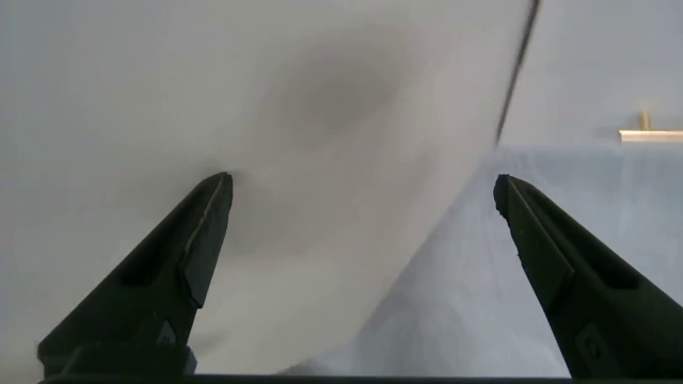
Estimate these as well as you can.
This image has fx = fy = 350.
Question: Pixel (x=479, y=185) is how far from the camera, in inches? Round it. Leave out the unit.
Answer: 26

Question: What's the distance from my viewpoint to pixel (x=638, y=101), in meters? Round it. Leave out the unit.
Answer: 0.40

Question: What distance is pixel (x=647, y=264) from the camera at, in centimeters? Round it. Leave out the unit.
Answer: 57

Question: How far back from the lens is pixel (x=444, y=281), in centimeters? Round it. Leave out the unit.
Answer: 64

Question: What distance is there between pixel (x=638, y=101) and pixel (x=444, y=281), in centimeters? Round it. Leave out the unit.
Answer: 39

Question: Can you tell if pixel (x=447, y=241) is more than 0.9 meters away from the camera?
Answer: no

